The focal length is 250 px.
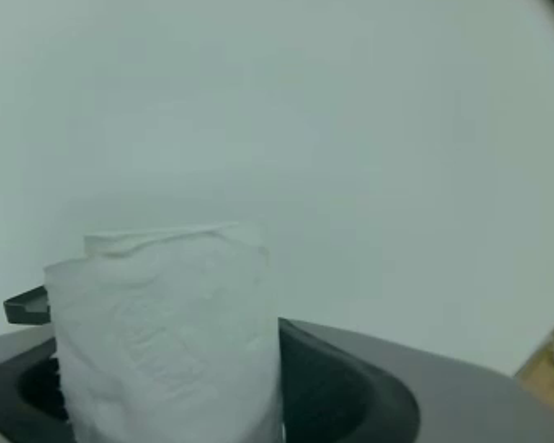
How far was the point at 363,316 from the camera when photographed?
35.2 cm

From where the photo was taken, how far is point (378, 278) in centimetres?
35.9

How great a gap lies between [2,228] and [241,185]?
13.02 inches

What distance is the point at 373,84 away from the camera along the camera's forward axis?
1.201 ft

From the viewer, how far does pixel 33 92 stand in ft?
0.67

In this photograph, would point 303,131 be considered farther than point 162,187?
Yes

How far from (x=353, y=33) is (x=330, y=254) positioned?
0.36m

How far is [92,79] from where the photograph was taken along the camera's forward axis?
234mm

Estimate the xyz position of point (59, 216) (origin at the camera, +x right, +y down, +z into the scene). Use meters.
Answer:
(-0.260, 0.000, 0.225)

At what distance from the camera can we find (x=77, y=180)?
23.2 centimetres

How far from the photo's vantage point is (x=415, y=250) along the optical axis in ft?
1.25

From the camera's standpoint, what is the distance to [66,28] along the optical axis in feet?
0.70

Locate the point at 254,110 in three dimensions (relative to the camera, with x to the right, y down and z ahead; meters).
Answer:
(-0.024, -0.144, 0.304)

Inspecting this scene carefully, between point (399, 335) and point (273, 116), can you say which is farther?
point (399, 335)

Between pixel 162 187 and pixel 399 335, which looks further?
pixel 399 335

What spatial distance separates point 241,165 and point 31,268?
30.5cm

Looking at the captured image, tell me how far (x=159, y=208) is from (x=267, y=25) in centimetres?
31.6

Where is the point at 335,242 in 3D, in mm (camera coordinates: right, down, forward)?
(77, 28, 337)

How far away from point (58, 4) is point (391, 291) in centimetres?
70.2

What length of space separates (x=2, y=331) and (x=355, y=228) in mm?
514

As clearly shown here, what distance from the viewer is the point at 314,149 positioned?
32.9cm
